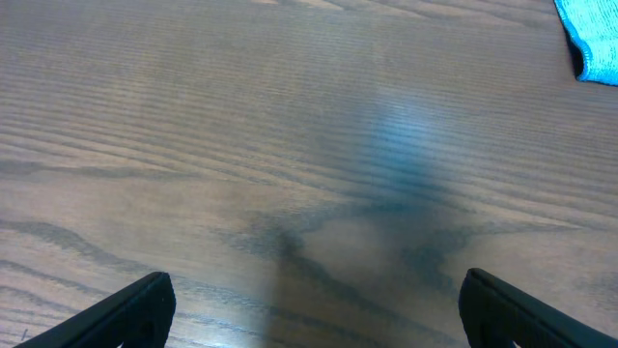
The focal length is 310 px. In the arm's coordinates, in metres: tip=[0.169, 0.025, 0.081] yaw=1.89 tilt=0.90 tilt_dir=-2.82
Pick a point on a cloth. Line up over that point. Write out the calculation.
Cloth: pixel (589, 15)
Spot straight below the gripper: (310, 304)
Gap right in the picture ≈ 0.237 m
Gap up in the picture ≈ 0.228 m
Picture right, in the arm's axes = (cos(yaw), sin(yaw)) = (cos(1.89), sin(1.89)) = (-0.314, 0.949)
Picture up, in the arm's axes = (-sin(yaw), cos(yaw)) = (-0.949, -0.314)
Move = gap right × picture right + gap up × picture up = 0.237 × (-0.314, 0.949) + 0.228 × (-0.949, -0.314) = (-0.291, 0.153) m
Goal = tip + move = (0.169, 0.025) + (-0.291, 0.153) = (-0.122, 0.178) m
Distance to move = √((-0.291)² + 0.153²) = 0.329 m
Lined up already (within 0.02 m)? 0.329 ≥ 0.02, so no
